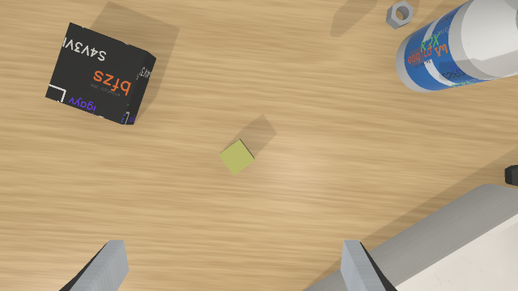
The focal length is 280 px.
Question: Straight-line distance, gripper fingertips to the bottle?
[A] 36.1 cm
[B] 5.5 cm
[C] 19.2 cm
[D] 10.2 cm
Answer: C

Question: Going 6 cm along the direction the fingers point: short of the cube at (236,157) still?
[A] No
[B] Yes
Answer: B

Question: What's the fingertip-to-target distance if the target is the nut?
[A] 26.0 cm
[B] 44.5 cm
[C] 76.3 cm
[D] 15.1 cm
Answer: A

Question: gripper to the box at (100,75) move?? left right up down fwd back
[A] right 11.7 cm, down 6.9 cm, forward 13.3 cm
[B] right 11.7 cm, up 6.9 cm, forward 13.3 cm
[C] left 11.7 cm, up 6.9 cm, forward 13.3 cm
[D] left 11.7 cm, down 6.9 cm, forward 13.3 cm
Answer: C

Question: Compute the lateral displacement of the spot at pixel (475,33) from the center of the fingertips.
[A] left 14.7 cm
[B] right 14.7 cm
Answer: B

Question: how much do we shift the wrist sideways to center the fingers on the spot at pixel (516,71)
[A] left 17.8 cm
[B] right 17.8 cm
Answer: B

Question: Move the jaws to point at the spot at pixel (322,6): how far each way?
[A] right 7.0 cm, down 12.7 cm
[B] left 7.0 cm, down 12.7 cm
[C] left 7.0 cm, up 12.7 cm
[D] right 7.0 cm, up 12.7 cm
Answer: D

